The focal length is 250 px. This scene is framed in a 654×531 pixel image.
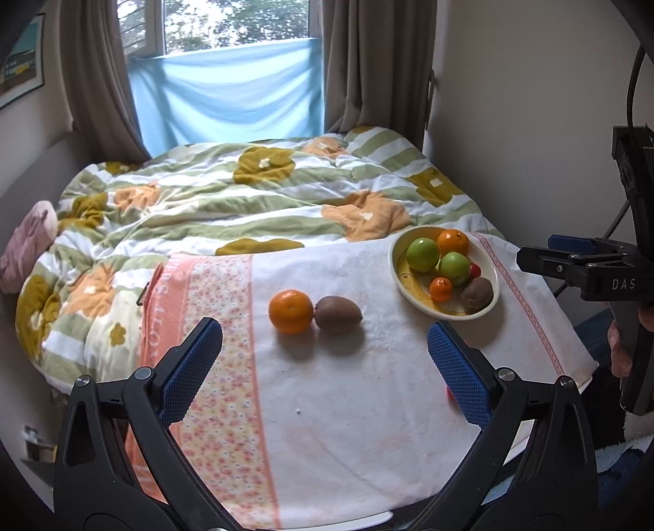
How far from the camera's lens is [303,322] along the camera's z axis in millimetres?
297

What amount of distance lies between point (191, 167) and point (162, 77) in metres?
0.689

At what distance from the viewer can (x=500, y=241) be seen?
44.0 cm

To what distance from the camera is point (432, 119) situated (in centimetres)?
122.0

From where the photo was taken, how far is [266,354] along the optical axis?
0.959 ft

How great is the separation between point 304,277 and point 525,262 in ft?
0.996

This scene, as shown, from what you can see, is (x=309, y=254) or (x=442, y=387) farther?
(x=309, y=254)

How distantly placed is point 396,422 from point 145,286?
0.687 m

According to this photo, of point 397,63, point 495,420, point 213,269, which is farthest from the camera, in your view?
point 397,63

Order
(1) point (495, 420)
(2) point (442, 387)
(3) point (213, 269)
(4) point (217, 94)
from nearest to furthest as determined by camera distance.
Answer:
(1) point (495, 420) < (2) point (442, 387) < (3) point (213, 269) < (4) point (217, 94)

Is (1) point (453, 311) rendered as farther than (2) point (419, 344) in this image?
Yes

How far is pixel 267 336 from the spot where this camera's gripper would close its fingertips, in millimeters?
212

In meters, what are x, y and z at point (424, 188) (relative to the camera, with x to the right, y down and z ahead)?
(0.389, -0.240, 0.915)

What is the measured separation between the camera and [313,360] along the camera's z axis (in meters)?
0.289

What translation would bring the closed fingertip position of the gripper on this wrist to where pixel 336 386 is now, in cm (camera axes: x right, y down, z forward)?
(1.3, 12.7, 13.6)

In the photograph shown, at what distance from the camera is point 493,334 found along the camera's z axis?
306 mm

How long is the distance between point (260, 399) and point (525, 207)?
1.051 meters

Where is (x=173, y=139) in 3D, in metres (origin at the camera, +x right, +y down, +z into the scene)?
(-0.926, -0.676, 1.217)

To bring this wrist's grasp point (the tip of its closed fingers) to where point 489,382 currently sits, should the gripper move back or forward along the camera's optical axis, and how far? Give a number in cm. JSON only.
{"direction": "back", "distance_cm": 7.0}

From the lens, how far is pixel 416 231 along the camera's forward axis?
42.3 centimetres

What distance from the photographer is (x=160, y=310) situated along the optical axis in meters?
0.320

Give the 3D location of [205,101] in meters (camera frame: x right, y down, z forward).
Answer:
(-0.690, -0.850, 1.139)

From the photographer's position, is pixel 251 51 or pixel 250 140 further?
pixel 250 140

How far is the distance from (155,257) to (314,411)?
0.676 m

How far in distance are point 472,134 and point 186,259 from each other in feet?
4.062

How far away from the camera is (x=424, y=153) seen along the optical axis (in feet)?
4.529

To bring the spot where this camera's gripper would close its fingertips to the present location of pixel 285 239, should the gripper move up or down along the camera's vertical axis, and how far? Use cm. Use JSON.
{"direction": "up", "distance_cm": 6.3}
